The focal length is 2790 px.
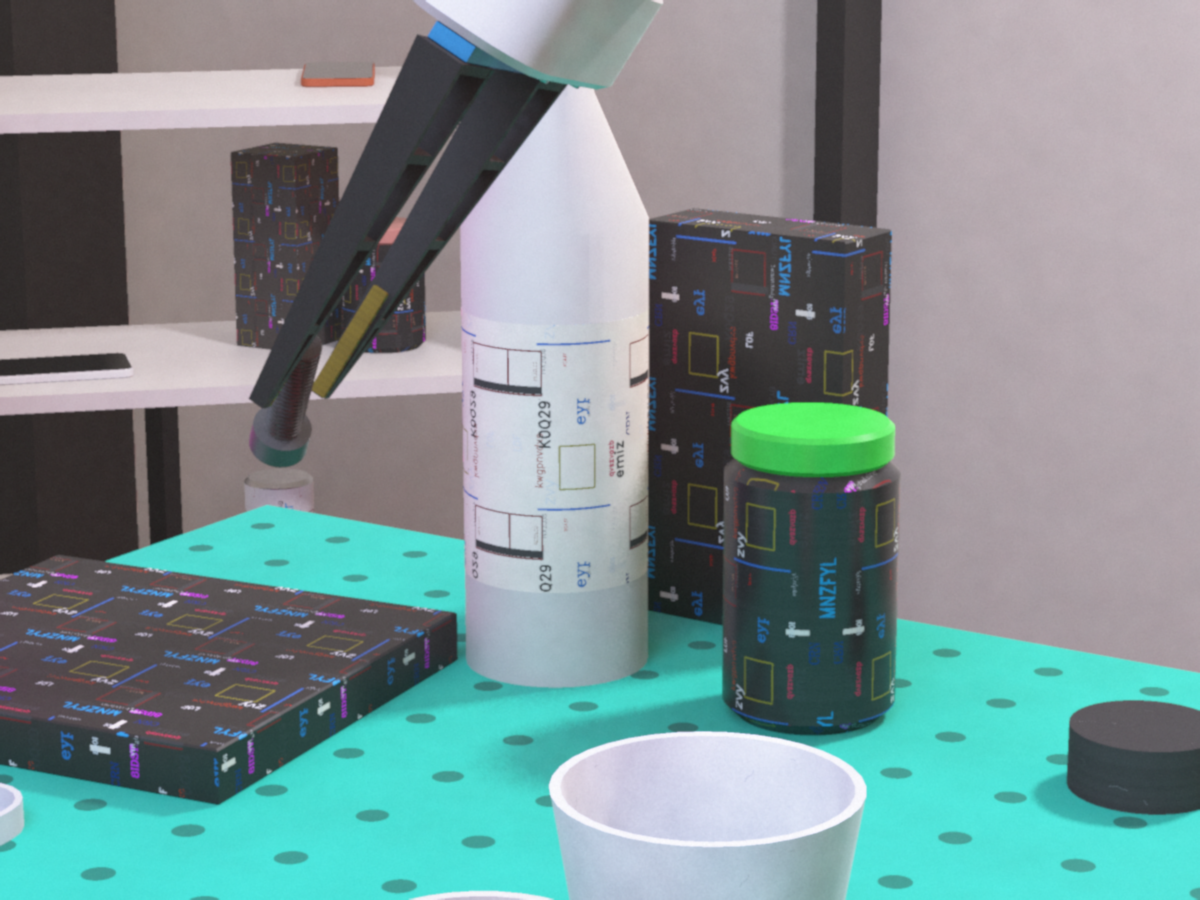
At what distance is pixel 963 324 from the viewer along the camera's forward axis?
370.9cm

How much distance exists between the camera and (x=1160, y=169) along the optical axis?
351.5 centimetres

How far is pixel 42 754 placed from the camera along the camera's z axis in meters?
1.037

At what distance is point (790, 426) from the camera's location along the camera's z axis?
1.067m

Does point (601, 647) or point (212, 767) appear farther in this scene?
point (601, 647)

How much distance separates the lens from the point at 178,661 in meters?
1.099

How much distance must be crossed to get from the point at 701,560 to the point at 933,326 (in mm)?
2563

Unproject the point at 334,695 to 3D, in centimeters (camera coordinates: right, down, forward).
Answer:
(-10.2, 9.5, 107.5)

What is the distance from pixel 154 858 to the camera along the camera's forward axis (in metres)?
0.960

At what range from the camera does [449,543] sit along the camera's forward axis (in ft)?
4.395

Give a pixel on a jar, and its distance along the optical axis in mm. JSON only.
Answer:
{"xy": [810, 568], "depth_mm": 1056}

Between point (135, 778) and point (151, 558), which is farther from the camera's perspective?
point (151, 558)

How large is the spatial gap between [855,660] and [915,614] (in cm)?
279.7

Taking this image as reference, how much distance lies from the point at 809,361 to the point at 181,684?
292 mm

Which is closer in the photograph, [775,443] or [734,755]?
[734,755]

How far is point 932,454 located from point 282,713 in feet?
9.166

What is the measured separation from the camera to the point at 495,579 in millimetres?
1132

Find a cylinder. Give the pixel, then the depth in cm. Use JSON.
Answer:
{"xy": [1136, 756], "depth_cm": 99.4}

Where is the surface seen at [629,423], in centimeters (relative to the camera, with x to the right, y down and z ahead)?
(1.2, -1.1, 112.2)
